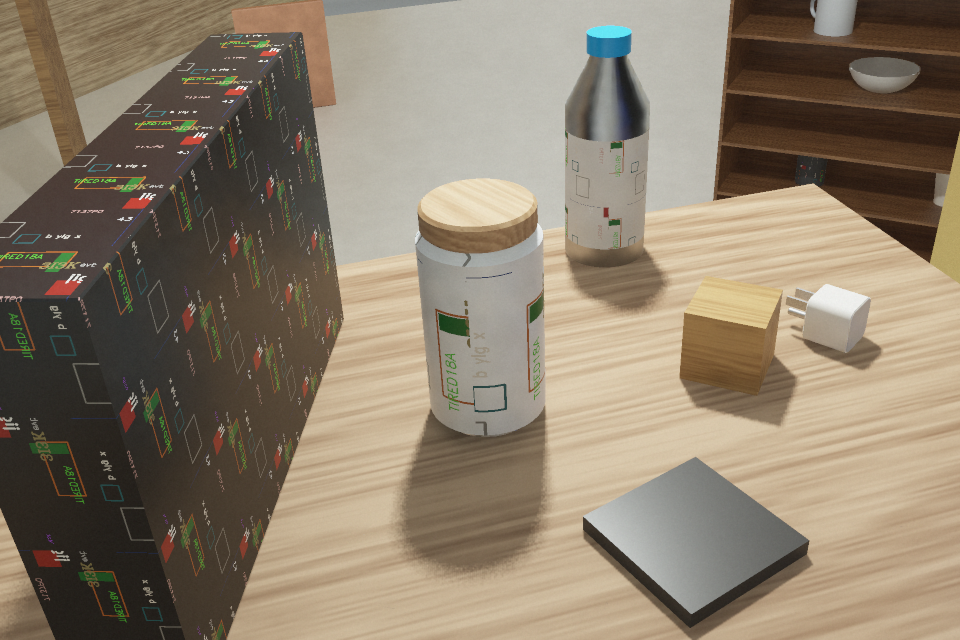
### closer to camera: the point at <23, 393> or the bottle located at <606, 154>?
the point at <23, 393>

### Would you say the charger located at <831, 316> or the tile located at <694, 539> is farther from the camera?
the charger

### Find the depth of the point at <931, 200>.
241.4cm

